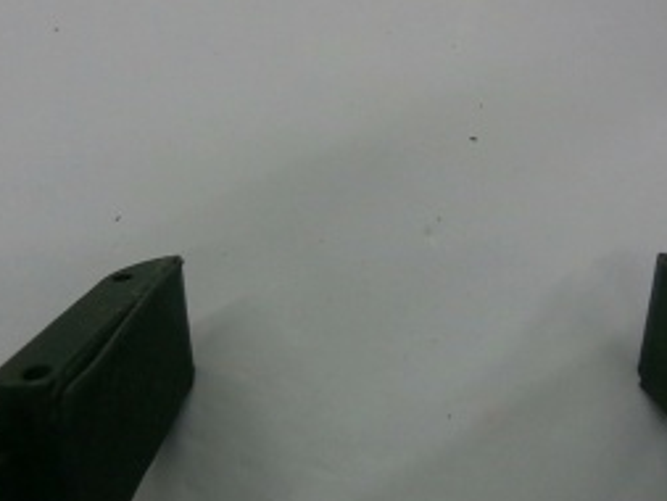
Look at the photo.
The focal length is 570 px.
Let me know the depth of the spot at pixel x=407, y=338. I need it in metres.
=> ~0.108 metres
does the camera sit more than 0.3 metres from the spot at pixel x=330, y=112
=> no
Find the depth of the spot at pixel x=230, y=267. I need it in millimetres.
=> ~117 millimetres
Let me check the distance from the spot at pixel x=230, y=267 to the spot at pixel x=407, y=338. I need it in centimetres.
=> ~3.8 centimetres
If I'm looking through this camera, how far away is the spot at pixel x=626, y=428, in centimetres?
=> ~9.7 centimetres
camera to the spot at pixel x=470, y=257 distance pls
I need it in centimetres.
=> ~11.5 centimetres
